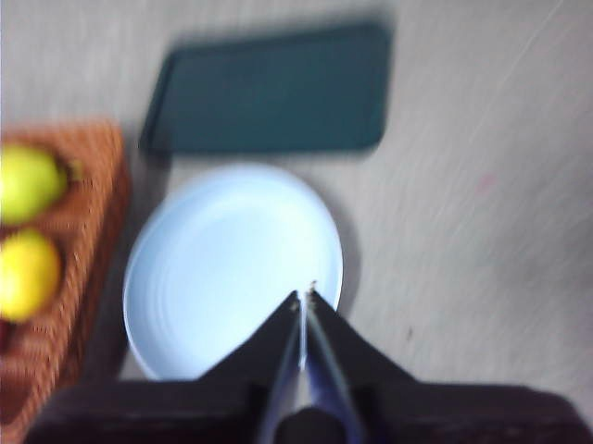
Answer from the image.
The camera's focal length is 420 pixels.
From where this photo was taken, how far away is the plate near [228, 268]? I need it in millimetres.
around 374 mm
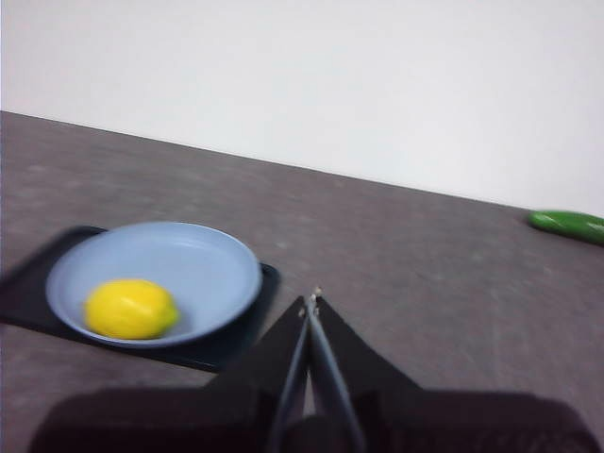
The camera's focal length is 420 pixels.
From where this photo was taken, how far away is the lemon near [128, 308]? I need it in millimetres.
around 352 mm
